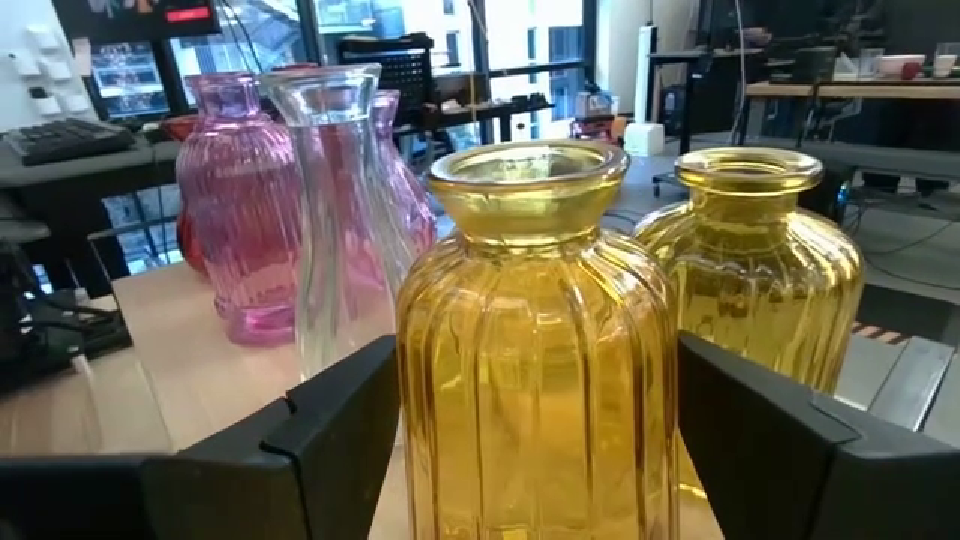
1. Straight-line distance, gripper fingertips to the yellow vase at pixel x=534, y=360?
3 cm
